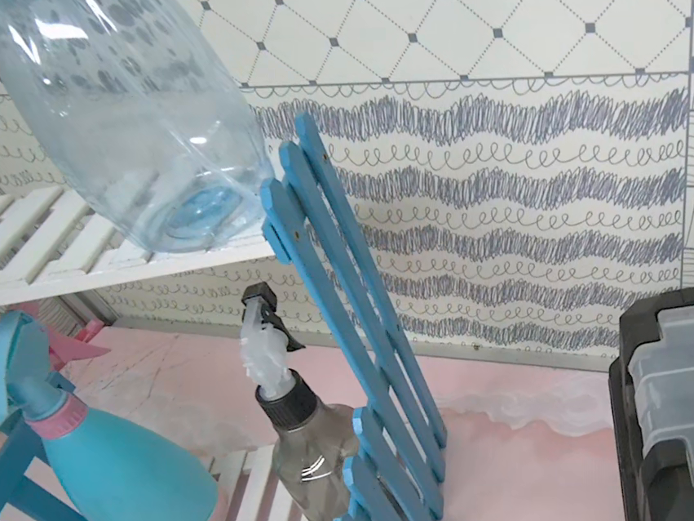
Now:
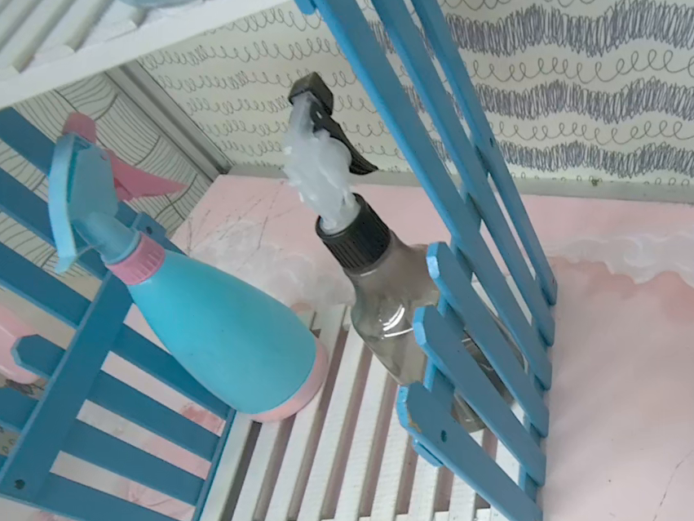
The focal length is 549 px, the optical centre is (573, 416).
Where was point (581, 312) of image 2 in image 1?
[467, 453]
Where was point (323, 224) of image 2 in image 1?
[263, 393]
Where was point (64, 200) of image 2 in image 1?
[3, 367]
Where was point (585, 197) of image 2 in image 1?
[469, 359]
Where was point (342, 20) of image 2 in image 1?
[307, 269]
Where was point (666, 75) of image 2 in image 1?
[530, 278]
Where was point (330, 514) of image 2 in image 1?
out of view
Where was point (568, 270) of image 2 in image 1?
[456, 419]
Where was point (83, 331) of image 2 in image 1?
out of view
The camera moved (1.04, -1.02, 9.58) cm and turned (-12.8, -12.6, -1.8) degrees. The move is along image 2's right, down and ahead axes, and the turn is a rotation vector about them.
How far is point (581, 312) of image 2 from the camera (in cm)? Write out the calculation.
In image 1: (467, 453)
Lens distortion: small, but non-square pixels can throw off triangulation
Depth by eye ≈ 44.4 cm
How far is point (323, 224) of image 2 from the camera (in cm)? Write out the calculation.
In image 1: (263, 393)
Lens distortion: small, but non-square pixels can throw off triangulation
Depth by eye ≈ 27.6 cm
